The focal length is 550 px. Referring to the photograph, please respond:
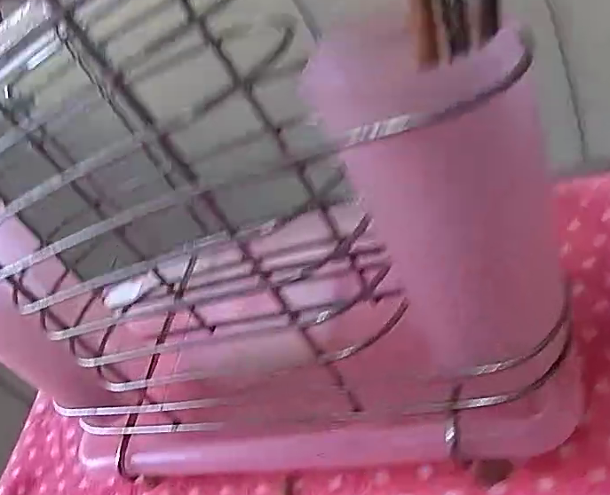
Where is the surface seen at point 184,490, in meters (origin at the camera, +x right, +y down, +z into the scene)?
(-0.065, 0.129, 0.267)

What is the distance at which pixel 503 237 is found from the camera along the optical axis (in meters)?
0.143

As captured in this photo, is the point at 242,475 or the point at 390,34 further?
the point at 242,475

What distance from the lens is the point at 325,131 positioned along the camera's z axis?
135 mm

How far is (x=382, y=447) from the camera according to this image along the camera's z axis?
20.3 cm

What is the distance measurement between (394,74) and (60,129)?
3.426 feet

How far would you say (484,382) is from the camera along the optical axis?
18.6 centimetres

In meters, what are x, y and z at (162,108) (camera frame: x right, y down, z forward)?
(-0.258, -0.271, 0.988)

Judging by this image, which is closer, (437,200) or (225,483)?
(437,200)

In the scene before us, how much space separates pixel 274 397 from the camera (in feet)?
0.778

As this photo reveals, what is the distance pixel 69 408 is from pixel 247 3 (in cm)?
77.2

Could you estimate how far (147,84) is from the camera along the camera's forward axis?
0.956m

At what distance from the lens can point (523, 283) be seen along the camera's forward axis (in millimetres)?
155

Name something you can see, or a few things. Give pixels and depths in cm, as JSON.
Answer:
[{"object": "cup", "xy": [447, 191], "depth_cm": 13.3}]

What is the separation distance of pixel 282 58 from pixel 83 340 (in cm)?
76.7

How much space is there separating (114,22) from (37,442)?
772 mm

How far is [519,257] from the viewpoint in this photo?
14.9 cm

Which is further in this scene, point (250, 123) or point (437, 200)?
point (250, 123)
